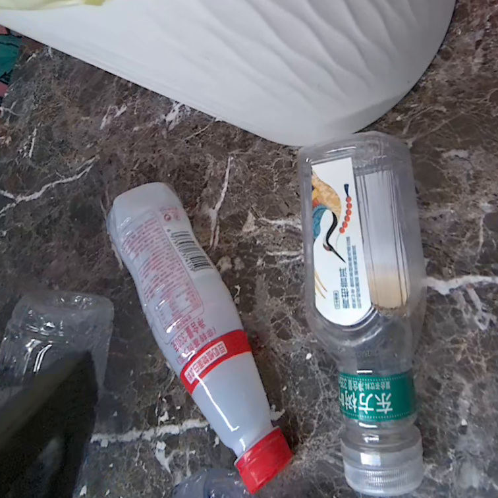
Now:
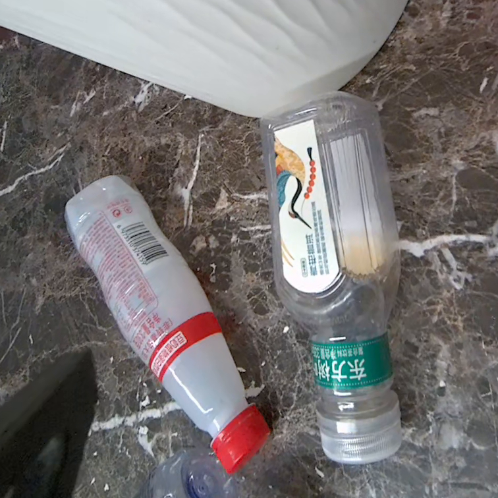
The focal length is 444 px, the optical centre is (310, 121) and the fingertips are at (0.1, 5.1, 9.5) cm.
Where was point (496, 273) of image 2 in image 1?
out of view
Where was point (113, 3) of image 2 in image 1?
[178, 43]
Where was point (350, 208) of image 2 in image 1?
[382, 244]
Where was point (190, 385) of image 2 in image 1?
[220, 401]
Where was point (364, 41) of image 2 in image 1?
[399, 82]
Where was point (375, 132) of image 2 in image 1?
[406, 170]
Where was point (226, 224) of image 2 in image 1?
[252, 247]
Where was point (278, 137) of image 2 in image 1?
[315, 171]
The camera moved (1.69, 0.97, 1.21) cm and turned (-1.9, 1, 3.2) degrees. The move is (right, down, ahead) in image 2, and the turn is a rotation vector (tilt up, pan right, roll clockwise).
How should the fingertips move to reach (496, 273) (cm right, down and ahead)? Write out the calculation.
Same point in image 1: out of view, so can't triangulate
Depth ≈ 22.5 cm
Right of the camera ≈ 9.4 cm
Down from the camera ≈ 7.2 cm
Offset = (right, down, depth) - fingertips = (9.4, 7.2, 22.5) - (0.1, 5.1, 9.5) = (9.3, 2.1, 13.0) cm
Would closing now pinch that exact spot? no
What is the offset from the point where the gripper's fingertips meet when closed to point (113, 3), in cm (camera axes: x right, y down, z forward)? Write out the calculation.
Same point in image 1: (178, 43)
Lens distortion: small
Without the rotation = (178, 43) rotated by (1.9, -1, -3.2) degrees = (164, 35)
Shift in x = 164 - 113 = 51 px
Pixels from centre = 164 - 310 = -146 px
Depth = (focal length × move right - pixels from centre × move ahead) / shift = (444 × 1.69 - (-146) × 1.21) / 51 = (750.36 - (-176.66)) / 51 = 927.02 / 51 = 18.2 cm
Right of the camera ≈ -8.1 cm
Down from the camera ≈ -4.5 cm
Offset = (right, down, depth) - fingertips = (-8.1, -4.5, 18.2) - (0.1, 5.1, 9.5) = (-8.2, -9.6, 8.7) cm
Would closing now pinch that exact spot? no
